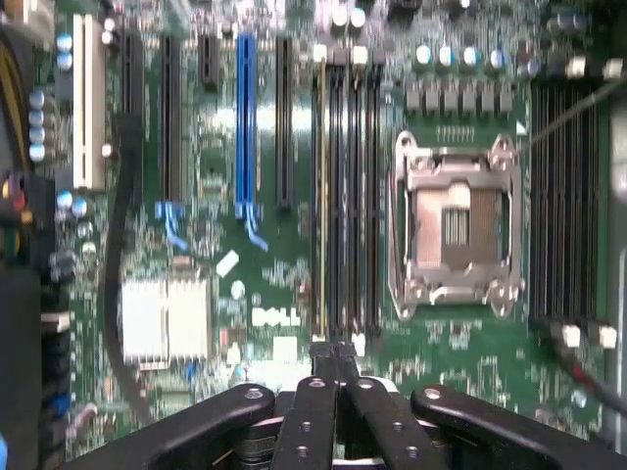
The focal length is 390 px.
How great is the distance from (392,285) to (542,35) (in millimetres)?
167

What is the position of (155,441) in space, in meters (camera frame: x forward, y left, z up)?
(0.080, 0.033, -0.042)

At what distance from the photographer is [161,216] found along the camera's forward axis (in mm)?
198

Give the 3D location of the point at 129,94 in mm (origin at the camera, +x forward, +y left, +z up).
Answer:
(204, 97, 78)

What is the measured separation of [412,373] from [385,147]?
129 mm

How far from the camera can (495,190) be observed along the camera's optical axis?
0.216m

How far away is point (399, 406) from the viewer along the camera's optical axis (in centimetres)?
9.7

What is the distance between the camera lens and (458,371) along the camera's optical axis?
0.720 ft

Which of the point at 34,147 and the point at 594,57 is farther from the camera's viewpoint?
the point at 594,57

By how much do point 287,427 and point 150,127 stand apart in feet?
0.598

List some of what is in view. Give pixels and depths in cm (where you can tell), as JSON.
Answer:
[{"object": "black cable", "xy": [117, 246]}, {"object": "silver heat sink", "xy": [165, 318], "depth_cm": 20.3}, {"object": "open processor socket", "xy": [455, 225], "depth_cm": 21.5}, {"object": "thin ram", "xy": [318, 185], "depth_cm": 21.3}]

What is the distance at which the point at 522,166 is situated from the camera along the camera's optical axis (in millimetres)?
219

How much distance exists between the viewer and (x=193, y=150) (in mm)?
211

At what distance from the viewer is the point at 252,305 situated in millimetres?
214

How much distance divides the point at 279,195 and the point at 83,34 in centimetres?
12.9

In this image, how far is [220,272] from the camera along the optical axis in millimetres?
213
